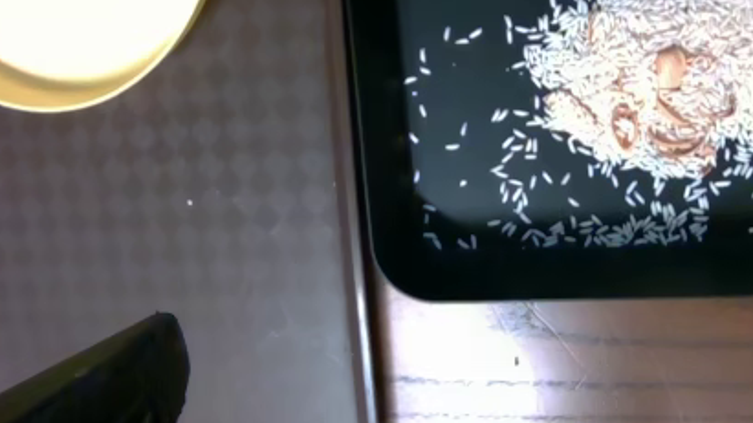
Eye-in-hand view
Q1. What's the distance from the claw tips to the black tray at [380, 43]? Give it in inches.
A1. The black tray at [380, 43] is 7.5 inches away.

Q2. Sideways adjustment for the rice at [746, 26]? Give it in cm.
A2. From here, 11.7 centimetres to the right.

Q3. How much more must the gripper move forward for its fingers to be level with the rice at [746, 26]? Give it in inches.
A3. 7.0 inches.

